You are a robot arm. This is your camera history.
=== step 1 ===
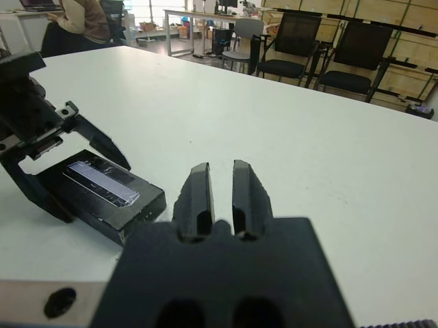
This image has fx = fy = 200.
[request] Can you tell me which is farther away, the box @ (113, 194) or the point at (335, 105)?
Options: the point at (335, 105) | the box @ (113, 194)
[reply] the point at (335, 105)
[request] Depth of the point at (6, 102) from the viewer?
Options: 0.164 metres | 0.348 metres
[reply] 0.164 metres
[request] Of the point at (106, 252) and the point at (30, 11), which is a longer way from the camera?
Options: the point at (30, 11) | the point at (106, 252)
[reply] the point at (30, 11)
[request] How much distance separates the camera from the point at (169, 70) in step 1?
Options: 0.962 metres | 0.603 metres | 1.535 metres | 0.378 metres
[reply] 0.603 metres
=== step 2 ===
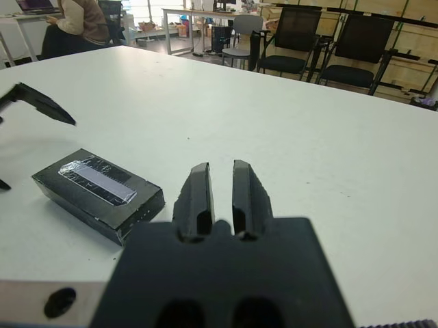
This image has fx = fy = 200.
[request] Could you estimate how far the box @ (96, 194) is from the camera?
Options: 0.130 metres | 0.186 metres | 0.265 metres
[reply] 0.186 metres
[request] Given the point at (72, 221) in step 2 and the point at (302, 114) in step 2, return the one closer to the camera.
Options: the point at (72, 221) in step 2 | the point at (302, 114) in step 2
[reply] the point at (72, 221) in step 2
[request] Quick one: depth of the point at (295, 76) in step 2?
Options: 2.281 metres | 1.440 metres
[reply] 2.281 metres
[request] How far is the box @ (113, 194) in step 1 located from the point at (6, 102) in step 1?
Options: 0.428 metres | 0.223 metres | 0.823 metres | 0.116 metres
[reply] 0.116 metres
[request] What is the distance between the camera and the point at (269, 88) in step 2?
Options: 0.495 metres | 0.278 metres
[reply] 0.495 metres
